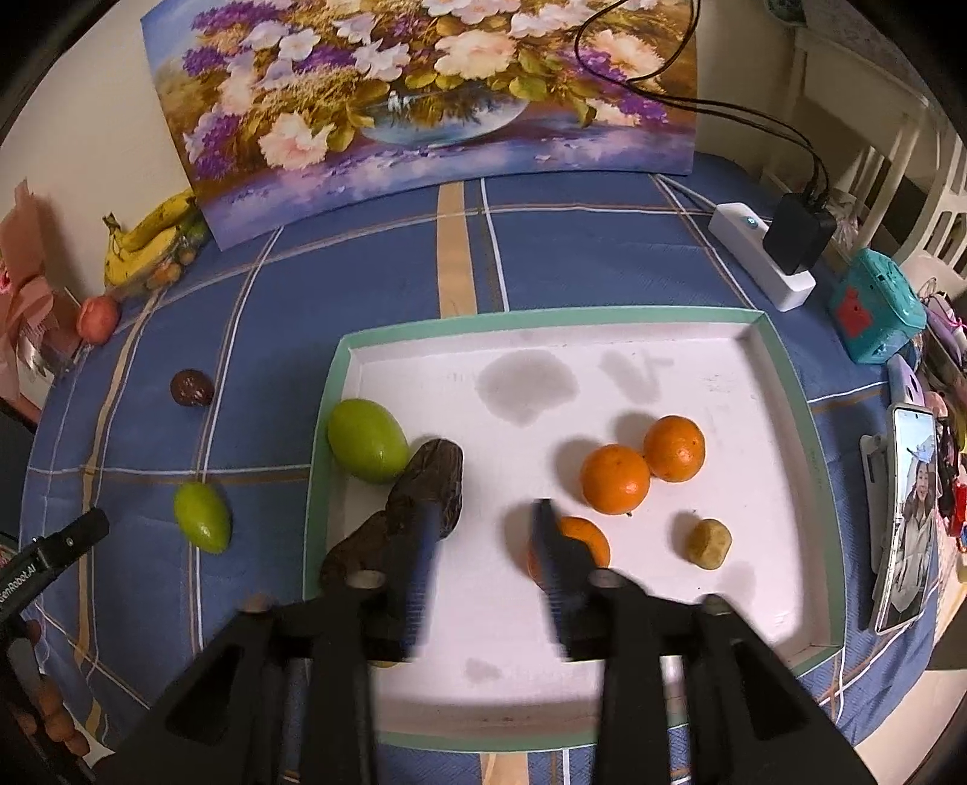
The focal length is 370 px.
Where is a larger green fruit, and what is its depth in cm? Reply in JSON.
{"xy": [366, 438], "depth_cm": 17.8}
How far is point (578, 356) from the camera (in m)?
0.223
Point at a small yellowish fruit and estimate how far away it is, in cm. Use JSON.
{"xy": [708, 544], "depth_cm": 14.7}
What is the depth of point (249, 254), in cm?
32.8
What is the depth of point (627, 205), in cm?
29.2
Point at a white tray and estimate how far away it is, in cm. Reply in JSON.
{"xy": [544, 317], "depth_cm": 21.1}
